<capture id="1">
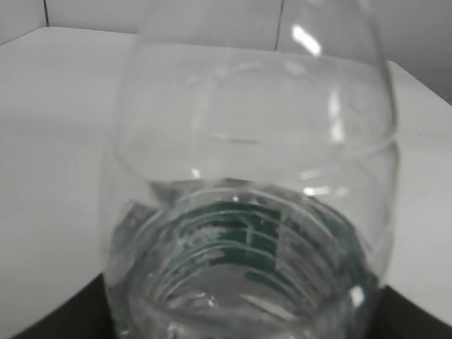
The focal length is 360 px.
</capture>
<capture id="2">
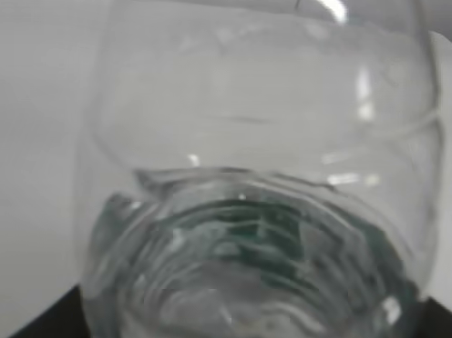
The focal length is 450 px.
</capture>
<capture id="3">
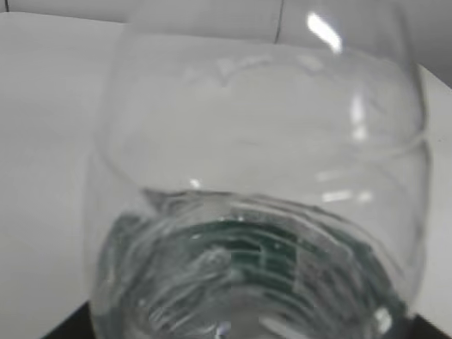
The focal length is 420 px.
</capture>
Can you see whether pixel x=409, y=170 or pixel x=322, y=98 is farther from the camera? pixel x=322, y=98
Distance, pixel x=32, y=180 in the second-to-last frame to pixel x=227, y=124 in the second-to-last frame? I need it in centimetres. 14.7
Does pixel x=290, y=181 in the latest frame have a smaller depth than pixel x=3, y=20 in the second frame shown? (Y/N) Y
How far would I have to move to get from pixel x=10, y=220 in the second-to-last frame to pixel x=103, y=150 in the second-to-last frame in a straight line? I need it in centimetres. 8.1
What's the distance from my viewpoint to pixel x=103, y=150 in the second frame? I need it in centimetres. 29.4
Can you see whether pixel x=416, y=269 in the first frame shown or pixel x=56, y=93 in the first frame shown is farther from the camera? pixel x=56, y=93 in the first frame shown
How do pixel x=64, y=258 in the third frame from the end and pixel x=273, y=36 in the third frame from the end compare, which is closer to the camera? pixel x=64, y=258 in the third frame from the end
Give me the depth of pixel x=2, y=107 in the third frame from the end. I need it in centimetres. 36.1
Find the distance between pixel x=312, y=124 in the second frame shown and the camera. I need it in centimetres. 36.0
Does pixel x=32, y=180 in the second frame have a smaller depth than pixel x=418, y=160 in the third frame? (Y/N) Y
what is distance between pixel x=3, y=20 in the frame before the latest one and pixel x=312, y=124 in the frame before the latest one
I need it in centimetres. 35.6
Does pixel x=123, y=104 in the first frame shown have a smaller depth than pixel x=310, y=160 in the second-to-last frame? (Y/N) N
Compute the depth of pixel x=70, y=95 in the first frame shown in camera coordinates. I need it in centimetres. 40.4
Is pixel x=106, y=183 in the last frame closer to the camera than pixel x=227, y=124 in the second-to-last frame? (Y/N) Y
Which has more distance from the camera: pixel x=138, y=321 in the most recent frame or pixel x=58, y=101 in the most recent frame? pixel x=58, y=101 in the most recent frame
